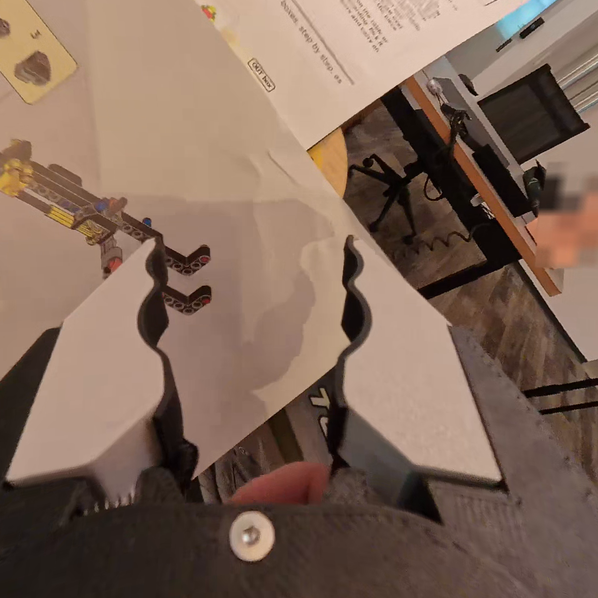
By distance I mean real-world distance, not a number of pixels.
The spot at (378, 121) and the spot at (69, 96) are 3.548 meters apart.
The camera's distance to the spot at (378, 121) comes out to 3.280 meters.
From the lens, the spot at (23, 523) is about 0.052 meters away.
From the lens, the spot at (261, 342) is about 0.165 meters away.
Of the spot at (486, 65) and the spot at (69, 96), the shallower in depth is the spot at (69, 96).
